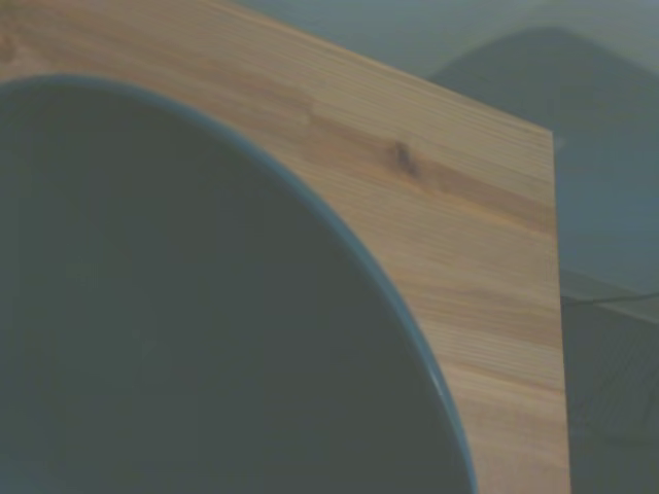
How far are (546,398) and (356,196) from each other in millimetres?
160

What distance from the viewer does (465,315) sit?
0.363 meters

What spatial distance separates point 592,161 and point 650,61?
8.06 inches

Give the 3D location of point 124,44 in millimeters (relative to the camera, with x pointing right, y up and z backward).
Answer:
(-105, 106, -329)

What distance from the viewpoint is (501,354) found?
36.5 centimetres

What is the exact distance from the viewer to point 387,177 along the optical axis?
0.373 meters

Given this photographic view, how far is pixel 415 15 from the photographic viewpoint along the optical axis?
27.28 inches

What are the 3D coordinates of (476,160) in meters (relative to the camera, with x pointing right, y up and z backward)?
(0.095, 0.058, -0.408)

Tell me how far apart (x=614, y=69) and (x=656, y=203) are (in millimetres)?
356

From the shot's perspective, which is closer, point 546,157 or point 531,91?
point 546,157

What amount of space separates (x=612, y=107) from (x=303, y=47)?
0.589 m

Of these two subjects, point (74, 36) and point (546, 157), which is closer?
point (74, 36)

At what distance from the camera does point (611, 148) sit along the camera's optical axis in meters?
0.904

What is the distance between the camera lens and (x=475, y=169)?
405 mm

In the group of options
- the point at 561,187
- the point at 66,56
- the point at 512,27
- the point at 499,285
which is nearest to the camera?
the point at 66,56

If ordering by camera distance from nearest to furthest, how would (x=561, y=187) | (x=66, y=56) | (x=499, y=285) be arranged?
1. (x=66, y=56)
2. (x=499, y=285)
3. (x=561, y=187)

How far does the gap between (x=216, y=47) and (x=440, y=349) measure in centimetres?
20.7

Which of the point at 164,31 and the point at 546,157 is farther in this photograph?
the point at 546,157

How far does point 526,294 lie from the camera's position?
388 mm

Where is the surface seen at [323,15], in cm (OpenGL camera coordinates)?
(-0.4, 25.8, -70.0)

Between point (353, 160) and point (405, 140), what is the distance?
42mm

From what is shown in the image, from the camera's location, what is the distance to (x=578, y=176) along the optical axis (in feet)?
3.191

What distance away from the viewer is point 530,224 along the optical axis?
40.8 centimetres
